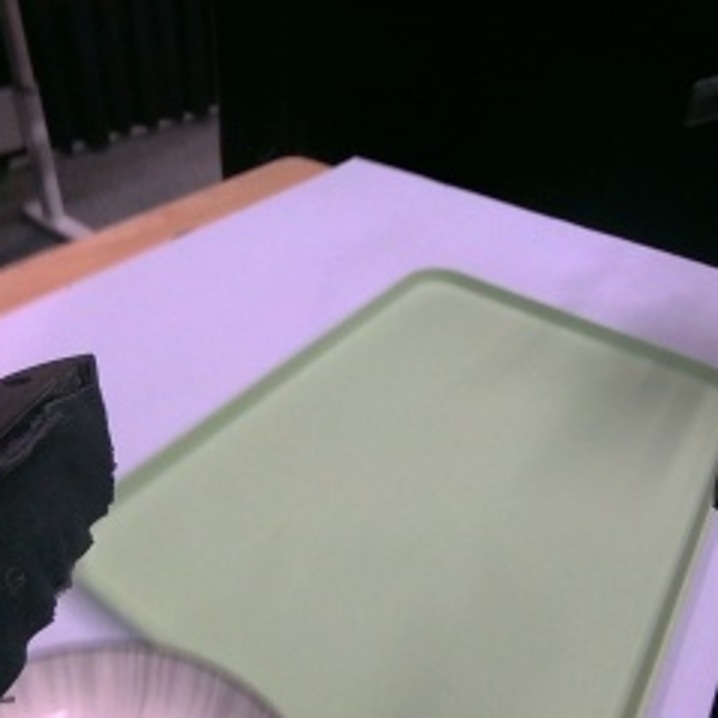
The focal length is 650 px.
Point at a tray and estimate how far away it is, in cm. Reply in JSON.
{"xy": [407, 539], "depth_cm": 34.4}
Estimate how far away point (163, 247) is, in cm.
58.5
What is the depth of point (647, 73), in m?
0.864
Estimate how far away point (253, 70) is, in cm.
155.9
